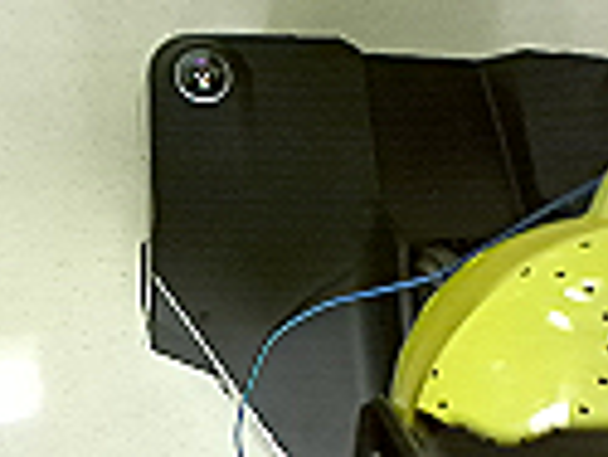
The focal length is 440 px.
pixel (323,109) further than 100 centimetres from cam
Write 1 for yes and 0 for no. 0
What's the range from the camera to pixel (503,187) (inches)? 20.9 inches
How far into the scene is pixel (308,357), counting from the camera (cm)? 40.4 centimetres
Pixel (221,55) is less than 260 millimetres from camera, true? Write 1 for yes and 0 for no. 0
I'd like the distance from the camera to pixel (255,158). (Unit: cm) 44.6 centimetres
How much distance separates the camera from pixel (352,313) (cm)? 41.4 centimetres
